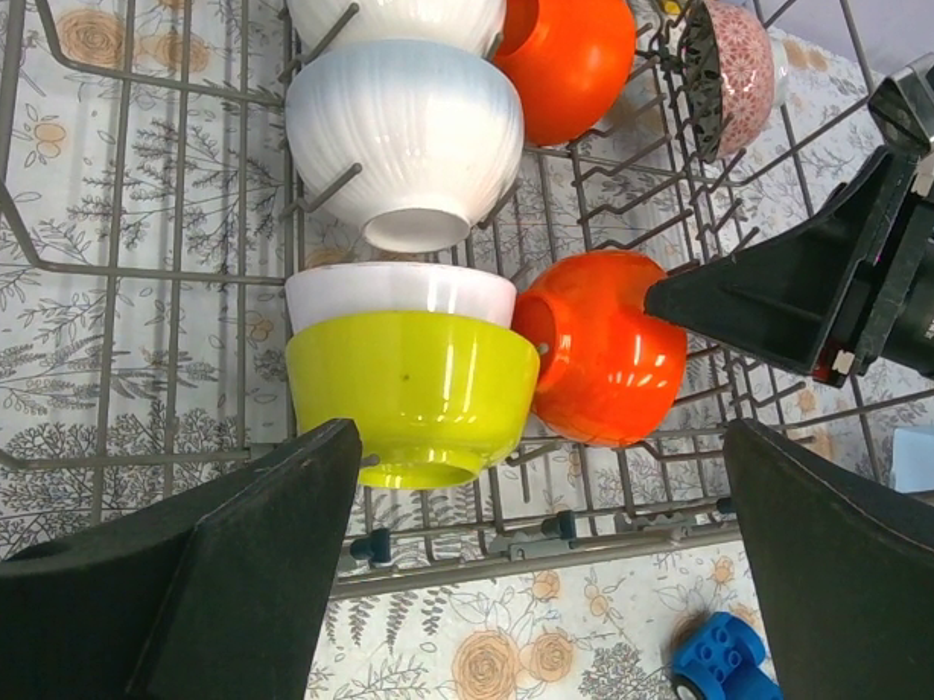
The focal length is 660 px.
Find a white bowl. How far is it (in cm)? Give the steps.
Pixel: (402, 105)
Endpoints: (291, 146), (521, 146)
Apparent size = 521 - 291 = 230 px
Actual size ≈ 10.5 cm
Depth = focal length · actual size / apparent size = 660 · 10.5 / 230 = 30.1 cm
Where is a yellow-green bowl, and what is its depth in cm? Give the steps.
Pixel: (420, 373)
Endpoints: (294, 400), (530, 400)
Apparent size = 530 - 294 = 236 px
Actual size ≈ 9.6 cm
Depth = focal length · actual size / apparent size = 660 · 9.6 / 236 = 26.8 cm
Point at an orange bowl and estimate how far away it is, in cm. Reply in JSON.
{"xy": [563, 57], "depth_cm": 38.7}
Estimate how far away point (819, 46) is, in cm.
74.1
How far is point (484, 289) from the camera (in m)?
0.291
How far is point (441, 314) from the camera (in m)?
0.253
